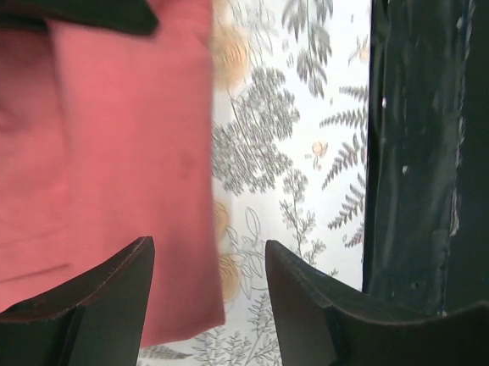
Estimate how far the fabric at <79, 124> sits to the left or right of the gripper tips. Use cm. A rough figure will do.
left: 7 cm

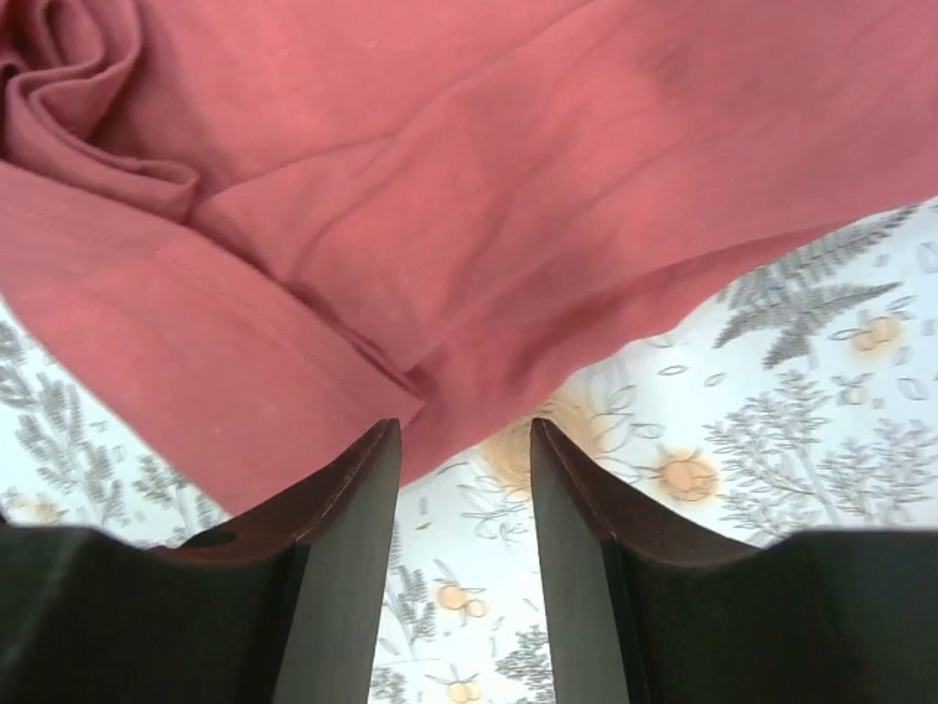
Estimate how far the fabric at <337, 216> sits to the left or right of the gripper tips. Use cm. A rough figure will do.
left: 4 cm

